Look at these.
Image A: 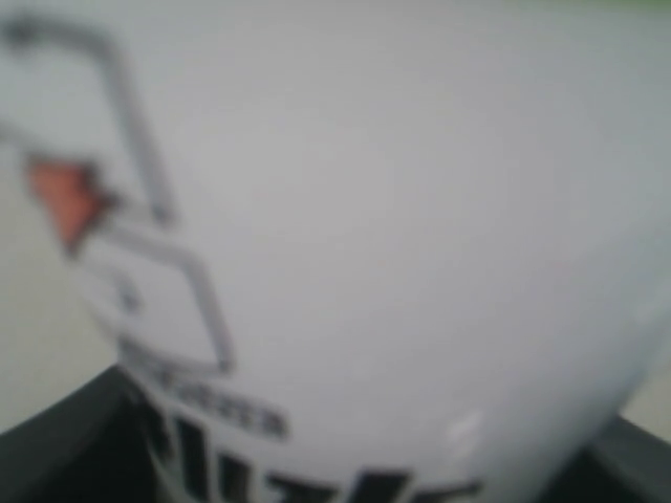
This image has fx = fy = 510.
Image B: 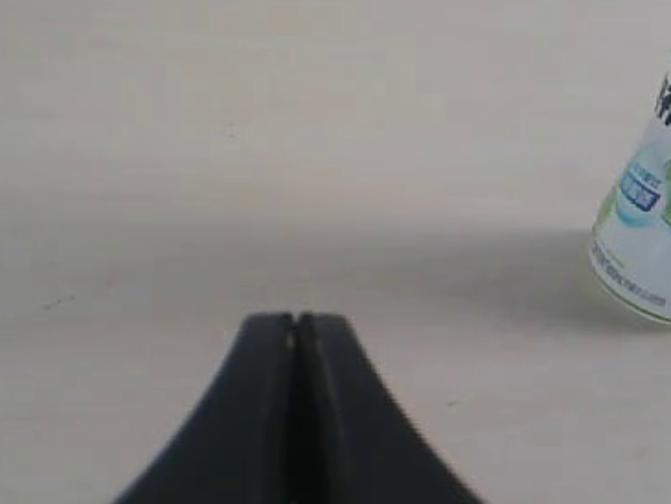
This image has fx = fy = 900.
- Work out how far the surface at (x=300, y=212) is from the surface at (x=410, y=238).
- ~2.2 inches
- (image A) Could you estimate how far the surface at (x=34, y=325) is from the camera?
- That's 7.8 inches.
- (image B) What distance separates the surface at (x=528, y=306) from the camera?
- Maybe 16.5 inches.
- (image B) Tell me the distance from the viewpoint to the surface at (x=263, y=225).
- The depth is 17.2 inches.
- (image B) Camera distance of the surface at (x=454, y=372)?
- Its depth is about 15.0 inches.
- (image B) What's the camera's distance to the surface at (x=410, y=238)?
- The camera is 17.5 inches from the surface at (x=410, y=238).
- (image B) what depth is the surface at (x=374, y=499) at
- Close to 2.9 inches.
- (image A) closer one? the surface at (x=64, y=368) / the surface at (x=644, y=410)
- The closer one is the surface at (x=644, y=410).
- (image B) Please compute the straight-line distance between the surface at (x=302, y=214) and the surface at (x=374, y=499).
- That's roughly 14.8 inches.
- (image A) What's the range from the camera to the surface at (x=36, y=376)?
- Maybe 7.1 inches.
